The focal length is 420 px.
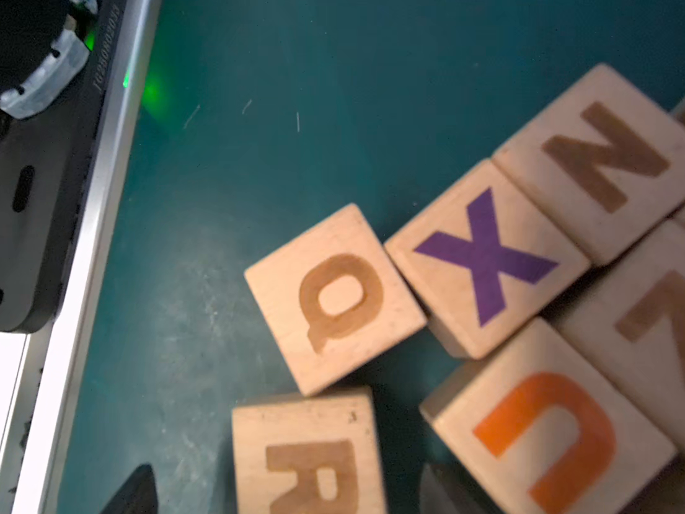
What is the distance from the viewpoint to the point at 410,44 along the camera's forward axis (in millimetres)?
142

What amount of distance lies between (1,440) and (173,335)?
0.065 m

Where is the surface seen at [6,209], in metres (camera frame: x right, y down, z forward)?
(-0.112, -0.015, 0.123)

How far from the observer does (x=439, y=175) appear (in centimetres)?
13.1

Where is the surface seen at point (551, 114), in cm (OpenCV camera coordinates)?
(4.5, -2.9, 10.1)

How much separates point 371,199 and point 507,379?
6.1 cm

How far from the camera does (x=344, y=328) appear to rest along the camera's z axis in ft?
0.302

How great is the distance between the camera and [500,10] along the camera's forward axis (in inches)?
5.62

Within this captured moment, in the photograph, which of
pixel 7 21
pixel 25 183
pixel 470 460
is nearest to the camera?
pixel 470 460

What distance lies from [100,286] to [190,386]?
0.046 m

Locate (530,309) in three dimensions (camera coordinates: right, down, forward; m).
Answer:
(0.037, 0.010, 0.092)

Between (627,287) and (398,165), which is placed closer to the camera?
(627,287)

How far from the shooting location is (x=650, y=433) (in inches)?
3.36

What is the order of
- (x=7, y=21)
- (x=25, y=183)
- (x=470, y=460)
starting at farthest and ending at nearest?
(x=25, y=183)
(x=7, y=21)
(x=470, y=460)

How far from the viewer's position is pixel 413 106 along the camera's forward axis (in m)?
0.137

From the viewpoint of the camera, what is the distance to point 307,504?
0.086 m

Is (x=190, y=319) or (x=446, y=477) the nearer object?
(x=446, y=477)

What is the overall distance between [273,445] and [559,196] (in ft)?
0.257

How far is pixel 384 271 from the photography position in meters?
0.095

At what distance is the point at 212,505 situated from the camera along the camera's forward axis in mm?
112

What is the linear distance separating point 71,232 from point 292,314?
91mm

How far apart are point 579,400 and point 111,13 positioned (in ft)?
0.589

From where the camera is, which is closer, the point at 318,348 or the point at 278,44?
the point at 318,348
